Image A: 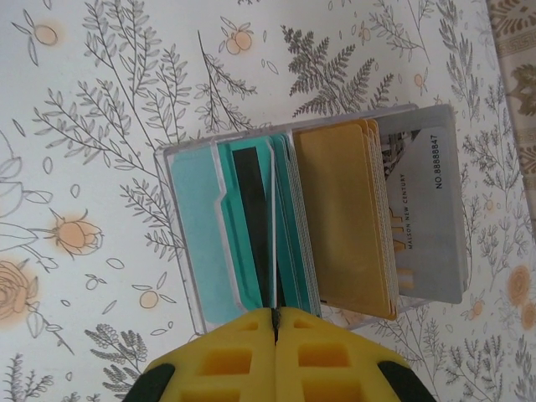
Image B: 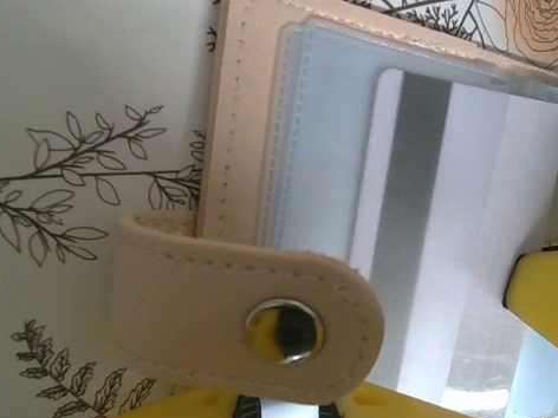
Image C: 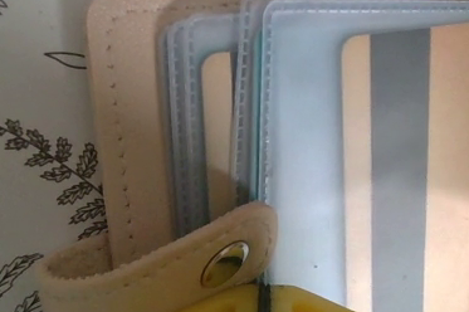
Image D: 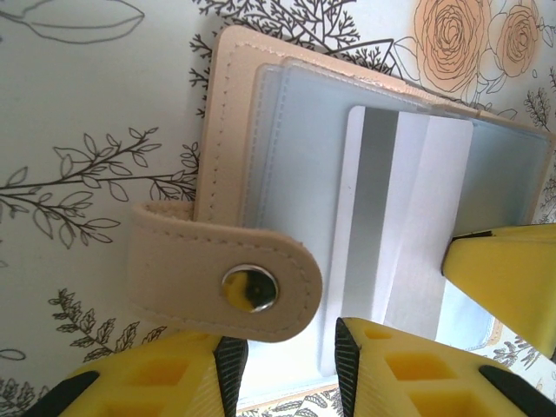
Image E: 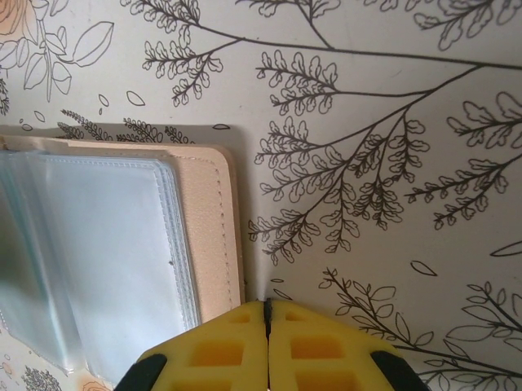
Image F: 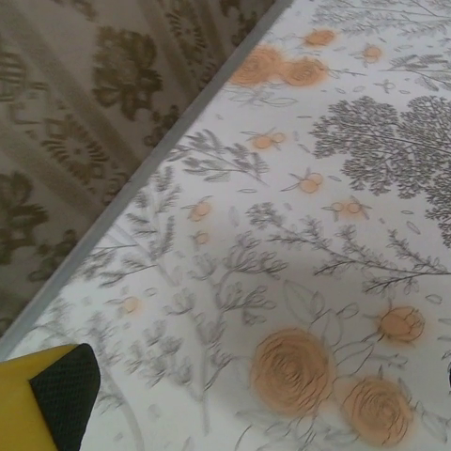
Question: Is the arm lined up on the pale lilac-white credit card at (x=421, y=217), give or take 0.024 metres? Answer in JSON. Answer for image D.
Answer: {"value": false}

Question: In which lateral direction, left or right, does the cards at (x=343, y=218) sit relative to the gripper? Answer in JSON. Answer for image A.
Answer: {"value": "right"}

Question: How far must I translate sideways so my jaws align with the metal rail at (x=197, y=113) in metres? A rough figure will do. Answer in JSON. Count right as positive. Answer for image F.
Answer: {"right_m": -0.05}

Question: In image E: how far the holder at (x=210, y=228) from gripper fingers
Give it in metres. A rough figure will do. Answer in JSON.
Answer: {"value_m": 0.03}

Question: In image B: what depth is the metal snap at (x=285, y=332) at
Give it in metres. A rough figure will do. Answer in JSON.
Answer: {"value_m": 0.06}

